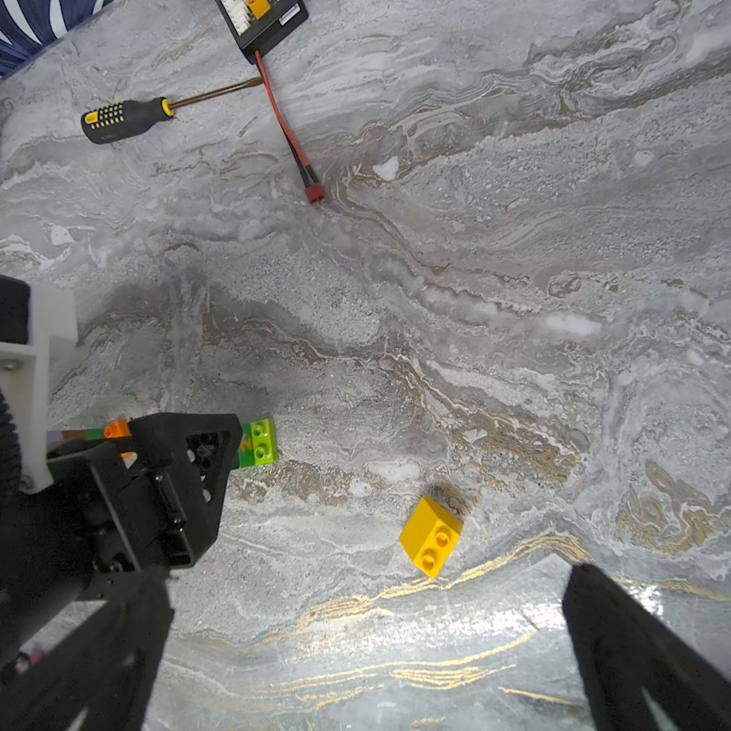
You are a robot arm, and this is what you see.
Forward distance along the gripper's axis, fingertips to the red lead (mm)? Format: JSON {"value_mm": 351}
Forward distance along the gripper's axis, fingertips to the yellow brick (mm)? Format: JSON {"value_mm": 123}
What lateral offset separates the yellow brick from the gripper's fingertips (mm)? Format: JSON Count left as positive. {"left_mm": -35}
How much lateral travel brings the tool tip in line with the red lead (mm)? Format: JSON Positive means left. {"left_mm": 80}
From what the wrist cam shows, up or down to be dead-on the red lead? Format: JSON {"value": "up"}
